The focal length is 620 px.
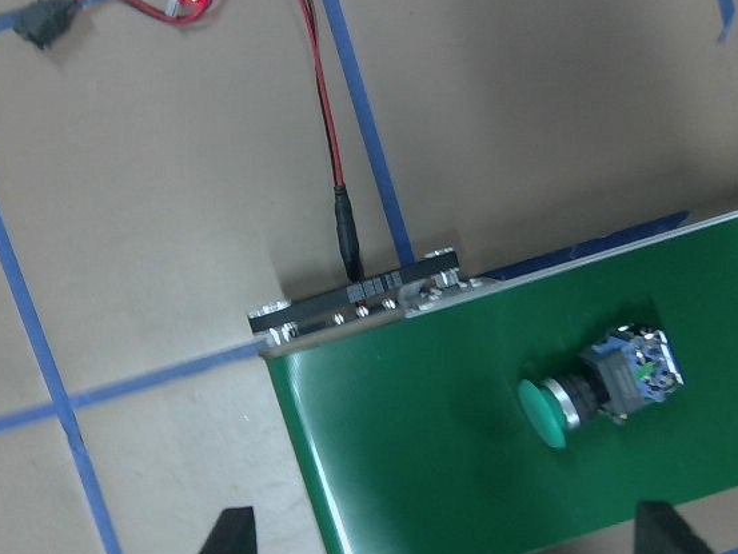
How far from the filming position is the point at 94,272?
1.301 ft

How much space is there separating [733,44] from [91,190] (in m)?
0.421

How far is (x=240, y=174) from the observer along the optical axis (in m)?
0.395

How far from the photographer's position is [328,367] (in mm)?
331

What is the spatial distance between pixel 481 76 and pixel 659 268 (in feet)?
0.537

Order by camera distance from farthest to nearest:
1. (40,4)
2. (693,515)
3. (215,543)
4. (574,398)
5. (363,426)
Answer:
1. (693,515)
2. (40,4)
3. (363,426)
4. (574,398)
5. (215,543)

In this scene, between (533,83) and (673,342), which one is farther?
(533,83)

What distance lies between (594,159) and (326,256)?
0.609 ft

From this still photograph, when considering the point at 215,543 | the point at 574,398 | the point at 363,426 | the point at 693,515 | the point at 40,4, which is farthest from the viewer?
the point at 693,515

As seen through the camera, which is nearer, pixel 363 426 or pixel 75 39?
pixel 363 426

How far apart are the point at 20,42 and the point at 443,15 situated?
260 millimetres

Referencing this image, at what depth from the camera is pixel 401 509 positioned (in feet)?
1.101

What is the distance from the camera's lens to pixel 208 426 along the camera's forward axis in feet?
1.327

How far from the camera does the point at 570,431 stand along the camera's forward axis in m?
0.335

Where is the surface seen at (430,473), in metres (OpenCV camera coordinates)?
(0.034, 0.108, 0.335)

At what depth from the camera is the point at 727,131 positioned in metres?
0.402

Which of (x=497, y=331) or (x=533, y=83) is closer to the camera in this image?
(x=497, y=331)

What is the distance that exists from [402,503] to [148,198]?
0.241 meters

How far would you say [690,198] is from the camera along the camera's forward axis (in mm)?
404

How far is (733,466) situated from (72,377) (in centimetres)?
40.1

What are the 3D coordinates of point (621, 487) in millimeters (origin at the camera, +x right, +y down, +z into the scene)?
(141, 118, 337)

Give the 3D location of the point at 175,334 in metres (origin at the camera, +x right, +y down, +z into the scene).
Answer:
(-0.124, 0.037, 0.400)

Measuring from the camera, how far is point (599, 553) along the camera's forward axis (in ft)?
1.367
